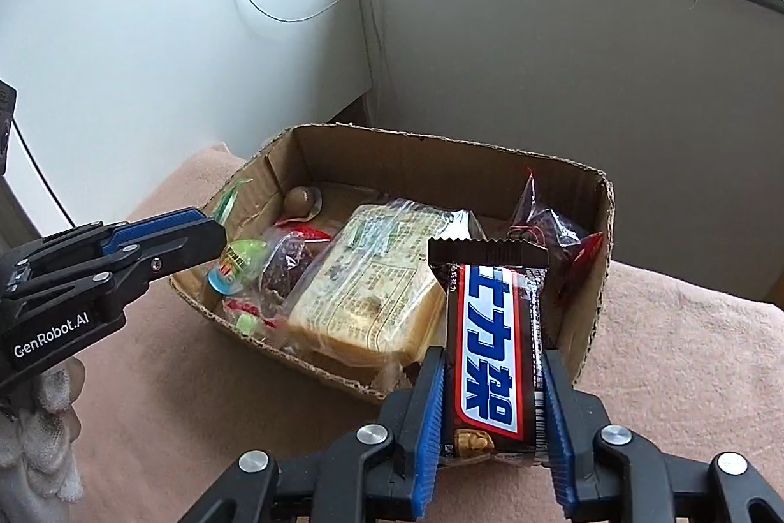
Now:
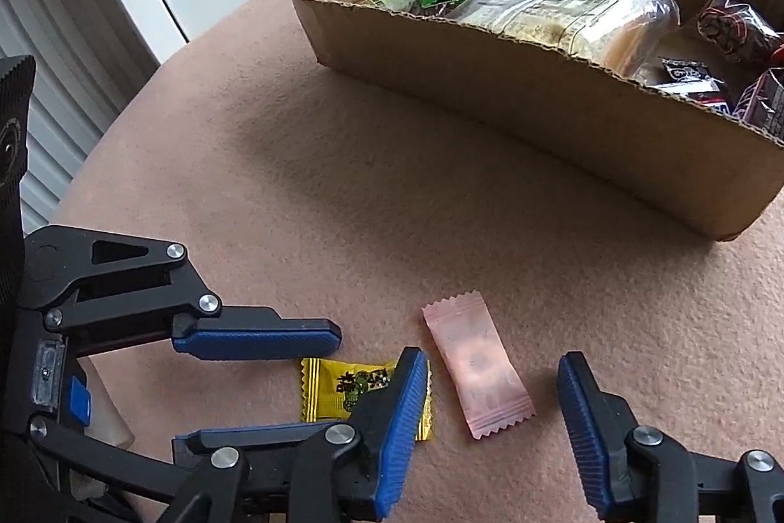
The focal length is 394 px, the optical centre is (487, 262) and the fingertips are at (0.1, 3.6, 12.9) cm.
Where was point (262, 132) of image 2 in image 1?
[176, 389]
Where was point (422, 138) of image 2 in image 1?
[293, 402]
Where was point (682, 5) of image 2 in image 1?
[490, 223]
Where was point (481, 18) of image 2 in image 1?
[314, 305]
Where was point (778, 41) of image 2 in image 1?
[578, 247]
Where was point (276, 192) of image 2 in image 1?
[201, 450]
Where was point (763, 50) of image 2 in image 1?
[564, 261]
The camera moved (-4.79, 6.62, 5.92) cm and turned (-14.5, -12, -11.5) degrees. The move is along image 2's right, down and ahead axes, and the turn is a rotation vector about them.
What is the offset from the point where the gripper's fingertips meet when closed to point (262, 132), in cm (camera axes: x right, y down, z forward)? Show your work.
Same point in image 1: (176, 389)
Lens distortion: too large to triangulate
Depth ≈ 19.3 cm
Right of the camera ≈ -13.1 cm
Down from the camera ≈ -7.5 cm
Offset = (right, down, depth) - fingertips = (-13.1, -7.5, 19.3) - (0.1, 3.6, 12.9) = (-13.2, -11.1, 6.4) cm
If I closed now, would that point be between the fingertips? no
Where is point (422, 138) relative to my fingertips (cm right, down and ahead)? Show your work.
Same point in image 1: (293, 402)
Lens distortion: too large to triangulate
Depth ≈ 17.7 cm
Right of the camera ≈ -3.1 cm
Down from the camera ≈ -5.8 cm
Offset = (right, down, depth) - fingertips = (-3.1, -5.8, 17.7) - (0.1, 3.6, 12.9) = (-3.2, -9.4, 4.8) cm
If I closed now, would that point be between the fingertips? no
